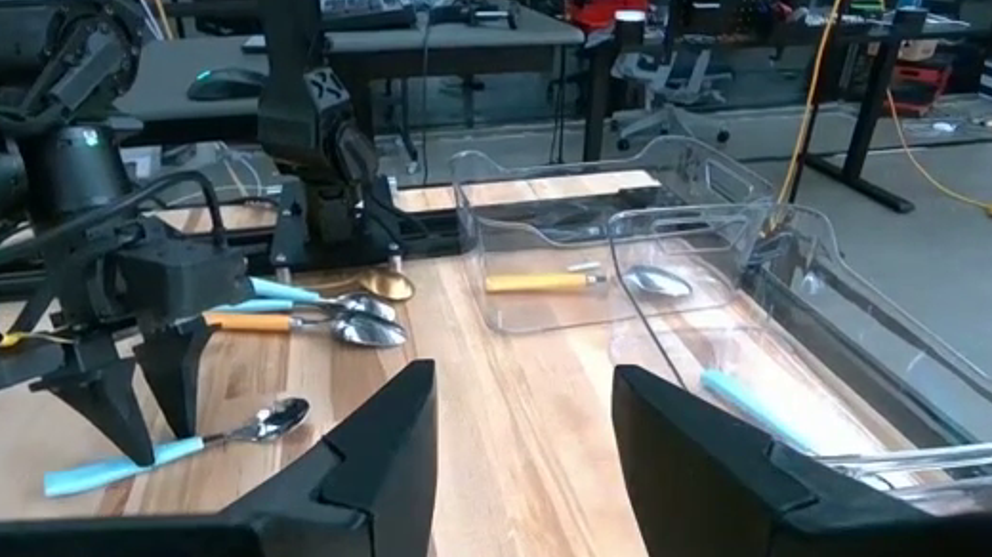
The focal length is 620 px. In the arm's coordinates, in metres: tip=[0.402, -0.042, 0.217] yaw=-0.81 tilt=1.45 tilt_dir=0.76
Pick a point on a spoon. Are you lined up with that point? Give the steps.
Spoon: pixel (182, 443)
Going straight down, the gripper lands: below the image
Offset right in the image ≈ -0.207 m
Offset up in the image ≈ 0.215 m
Image right, in the arm's axes = (cos(yaw), sin(yaw)) = (cos(-0.81), sin(-0.81)) = (0.689, -0.724)
Image up, in the arm's axes = (-sin(yaw), cos(yaw)) = (0.724, 0.689)
Move = offset right × image right + offset up × image up = -0.207 × (0.689, -0.724) + 0.215 × (0.724, 0.689) = (0.013, 0.298) m
Goal = tip + move = (0.402, -0.042) + (0.013, 0.298) = (0.415, 0.256) m
Length of the move = √(0.013² + 0.298²) = 0.298 m
Lined up (within 0.02 m)? 0.298 ≥ 0.02, so no
